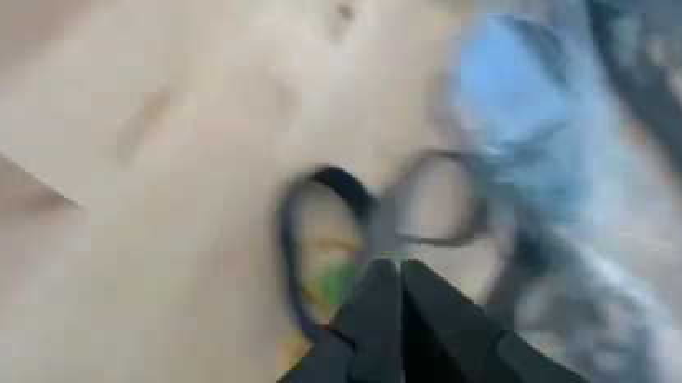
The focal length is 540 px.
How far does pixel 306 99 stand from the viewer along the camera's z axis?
259mm

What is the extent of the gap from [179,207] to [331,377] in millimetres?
155

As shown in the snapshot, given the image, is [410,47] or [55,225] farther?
[410,47]

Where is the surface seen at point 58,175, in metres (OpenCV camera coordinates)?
(-0.094, -0.005, 0.181)

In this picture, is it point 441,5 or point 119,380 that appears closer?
point 119,380

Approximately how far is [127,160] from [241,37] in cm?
8.4

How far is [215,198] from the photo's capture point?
21.4 cm

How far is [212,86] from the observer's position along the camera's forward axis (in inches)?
9.01

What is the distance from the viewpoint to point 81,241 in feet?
0.586

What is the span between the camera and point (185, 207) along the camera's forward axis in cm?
20.5

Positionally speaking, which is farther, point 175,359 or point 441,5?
point 441,5

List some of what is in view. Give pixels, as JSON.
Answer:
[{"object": "bag", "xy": [620, 156]}]

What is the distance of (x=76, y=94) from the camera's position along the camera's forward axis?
0.192 metres

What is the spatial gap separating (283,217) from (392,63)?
0.416 feet

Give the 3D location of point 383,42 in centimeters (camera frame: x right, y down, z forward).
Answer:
(2.5, -8.6, 31.1)

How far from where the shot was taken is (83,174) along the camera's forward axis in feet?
0.610

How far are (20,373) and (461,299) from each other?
0.139 m

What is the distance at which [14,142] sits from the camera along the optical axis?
0.575ft
